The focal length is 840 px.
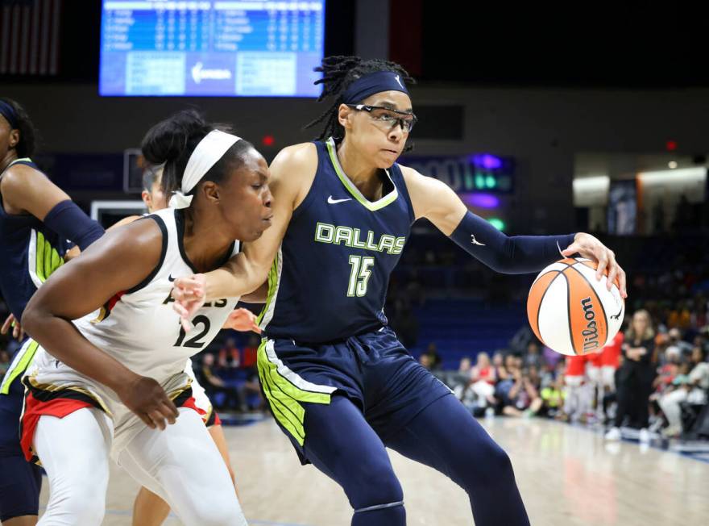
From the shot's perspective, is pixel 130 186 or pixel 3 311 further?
pixel 3 311

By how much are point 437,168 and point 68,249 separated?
1460 cm

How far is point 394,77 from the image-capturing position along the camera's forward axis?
2.83 meters

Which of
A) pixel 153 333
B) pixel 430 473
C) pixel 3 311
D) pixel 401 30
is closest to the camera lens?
pixel 153 333

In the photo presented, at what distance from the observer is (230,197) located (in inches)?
93.6

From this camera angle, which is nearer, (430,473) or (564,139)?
(430,473)

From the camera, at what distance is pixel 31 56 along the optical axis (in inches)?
498

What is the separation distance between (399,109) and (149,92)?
9242 mm

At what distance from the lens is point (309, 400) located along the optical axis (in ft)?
8.07

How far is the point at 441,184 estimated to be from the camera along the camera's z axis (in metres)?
2.99

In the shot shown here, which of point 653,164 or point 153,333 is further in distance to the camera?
point 653,164

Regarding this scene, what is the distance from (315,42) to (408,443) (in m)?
9.34

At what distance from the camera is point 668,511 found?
5.14 meters

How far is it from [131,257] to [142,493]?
1444 millimetres

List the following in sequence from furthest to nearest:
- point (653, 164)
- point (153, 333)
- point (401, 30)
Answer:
point (653, 164), point (401, 30), point (153, 333)

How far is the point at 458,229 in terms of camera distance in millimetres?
3023

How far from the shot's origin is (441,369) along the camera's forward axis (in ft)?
50.3

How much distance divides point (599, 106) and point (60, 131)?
11297mm

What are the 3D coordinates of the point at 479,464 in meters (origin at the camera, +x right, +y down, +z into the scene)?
(0.37, 0.59, 2.47)

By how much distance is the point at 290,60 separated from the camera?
36.9 feet

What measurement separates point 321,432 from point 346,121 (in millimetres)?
1054

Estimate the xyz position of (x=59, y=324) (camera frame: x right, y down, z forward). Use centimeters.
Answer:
(-75, 16, 212)

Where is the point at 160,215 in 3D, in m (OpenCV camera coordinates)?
(-0.55, -0.13, 2.35)
